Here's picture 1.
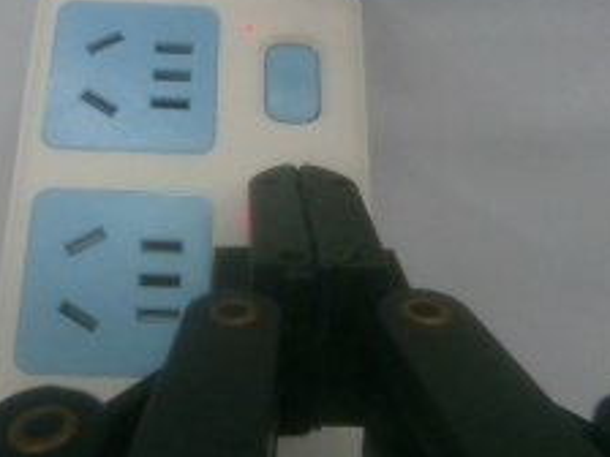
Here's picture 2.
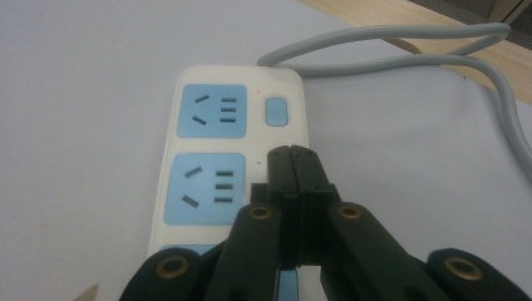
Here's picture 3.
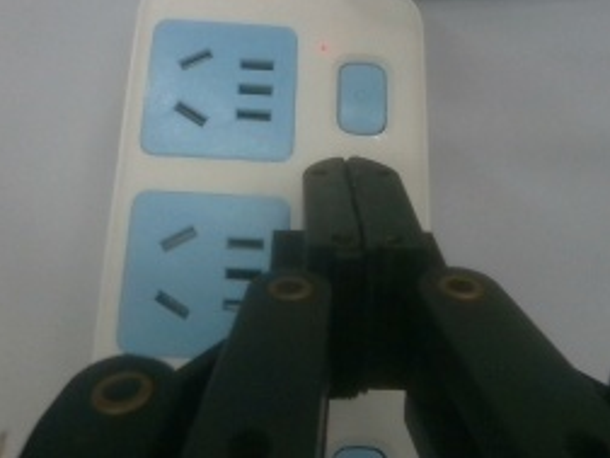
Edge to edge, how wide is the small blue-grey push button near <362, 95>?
0.012 m
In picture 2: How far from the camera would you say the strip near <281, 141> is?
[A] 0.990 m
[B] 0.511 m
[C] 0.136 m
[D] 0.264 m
[C] 0.136 m
